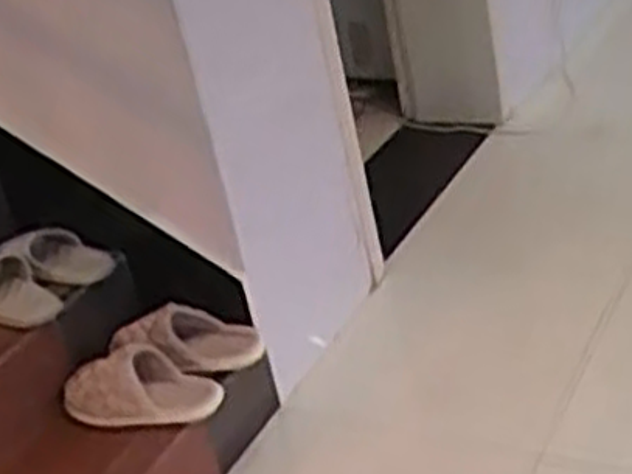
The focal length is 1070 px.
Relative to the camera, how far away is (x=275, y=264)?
2260mm

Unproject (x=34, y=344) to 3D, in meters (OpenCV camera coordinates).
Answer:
(-0.490, 0.186, 1.933)

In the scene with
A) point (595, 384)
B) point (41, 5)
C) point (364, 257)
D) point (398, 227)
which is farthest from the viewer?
point (398, 227)

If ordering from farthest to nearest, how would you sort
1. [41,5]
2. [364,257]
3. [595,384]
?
[364,257]
[595,384]
[41,5]

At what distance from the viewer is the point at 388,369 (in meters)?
2.13

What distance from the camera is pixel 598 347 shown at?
221.6 cm

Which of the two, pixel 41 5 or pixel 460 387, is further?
pixel 460 387

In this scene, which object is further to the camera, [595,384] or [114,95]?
[595,384]

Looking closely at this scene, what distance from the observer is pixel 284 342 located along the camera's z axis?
232.0 centimetres

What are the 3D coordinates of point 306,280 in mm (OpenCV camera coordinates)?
(-19, 91, 2272)

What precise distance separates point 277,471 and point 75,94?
2.484 feet

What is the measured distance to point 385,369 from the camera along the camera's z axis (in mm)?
2115

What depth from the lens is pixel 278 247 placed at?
2238mm

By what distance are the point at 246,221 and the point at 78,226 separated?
358mm

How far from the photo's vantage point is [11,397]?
1930 millimetres

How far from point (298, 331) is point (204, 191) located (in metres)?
0.52

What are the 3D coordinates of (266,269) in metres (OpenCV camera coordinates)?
(-0.103, 0.068, 2.271)

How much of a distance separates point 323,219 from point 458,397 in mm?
467

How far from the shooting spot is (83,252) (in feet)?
6.54

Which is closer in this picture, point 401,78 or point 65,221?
point 65,221

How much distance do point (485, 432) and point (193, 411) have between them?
53.5 cm

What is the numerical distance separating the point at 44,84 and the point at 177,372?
1.849 feet

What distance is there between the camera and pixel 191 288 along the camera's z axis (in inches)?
77.40
